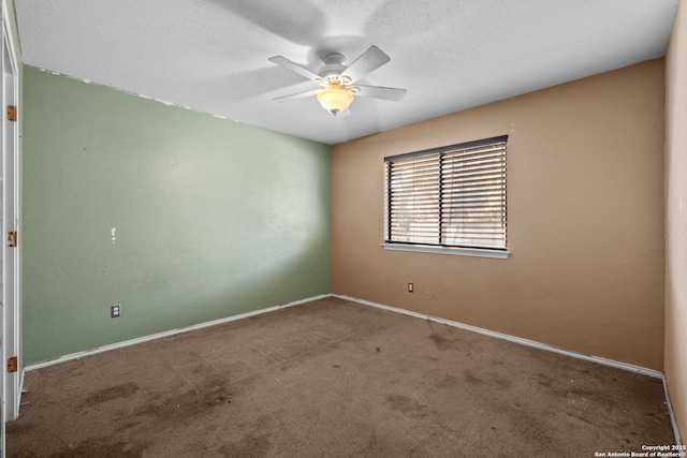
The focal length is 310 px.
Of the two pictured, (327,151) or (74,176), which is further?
(327,151)

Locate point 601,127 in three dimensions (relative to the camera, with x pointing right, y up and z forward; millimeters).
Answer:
(2155, 851, 2609)

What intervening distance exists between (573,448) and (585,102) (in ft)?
8.61

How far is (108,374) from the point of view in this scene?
2.45 m

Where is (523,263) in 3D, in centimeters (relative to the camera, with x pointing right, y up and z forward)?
(177, -34, 308)

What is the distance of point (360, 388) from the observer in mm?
2254

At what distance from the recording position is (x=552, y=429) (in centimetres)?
181

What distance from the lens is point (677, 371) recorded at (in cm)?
182

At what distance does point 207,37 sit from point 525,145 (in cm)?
289

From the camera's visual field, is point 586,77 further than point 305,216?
No

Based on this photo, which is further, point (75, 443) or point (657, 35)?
point (657, 35)

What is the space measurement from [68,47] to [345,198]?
3.36 metres

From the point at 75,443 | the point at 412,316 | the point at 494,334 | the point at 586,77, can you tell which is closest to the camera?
the point at 75,443

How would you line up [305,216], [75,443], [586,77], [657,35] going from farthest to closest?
[305,216]
[586,77]
[657,35]
[75,443]

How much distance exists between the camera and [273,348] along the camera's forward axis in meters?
2.98

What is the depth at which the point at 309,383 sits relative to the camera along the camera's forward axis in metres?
2.34

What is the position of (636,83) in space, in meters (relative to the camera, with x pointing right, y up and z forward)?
(2.31, 1.15, 2.46)

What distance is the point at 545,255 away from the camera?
2934mm

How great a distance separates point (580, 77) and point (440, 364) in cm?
273

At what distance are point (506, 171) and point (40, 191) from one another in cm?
421

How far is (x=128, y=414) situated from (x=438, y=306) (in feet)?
10.1

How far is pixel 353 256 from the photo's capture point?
15.5ft

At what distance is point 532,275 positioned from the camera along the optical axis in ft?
9.89
